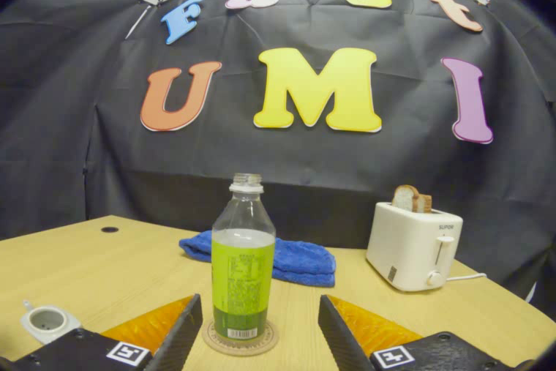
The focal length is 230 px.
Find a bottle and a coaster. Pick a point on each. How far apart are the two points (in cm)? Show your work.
Bottle: at (242, 229), depth ~ 19.6 cm
Coaster: at (219, 345), depth ~ 20.5 cm
Gap in the image plane ~ 15.6 cm
Depth gap = 20.5 - 19.6 = 0.9 cm
Straight-line distance = sqrt(gap in the image plane**2 + depth gap**2) = sqrt(15.6**2 + 0.9**2) = 15.6 cm
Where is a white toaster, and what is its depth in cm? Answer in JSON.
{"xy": [414, 236], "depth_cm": 32.1}
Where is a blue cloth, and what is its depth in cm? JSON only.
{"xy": [303, 262], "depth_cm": 41.9}
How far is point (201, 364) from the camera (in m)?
0.172
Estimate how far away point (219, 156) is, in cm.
67.6
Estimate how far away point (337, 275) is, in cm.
42.1
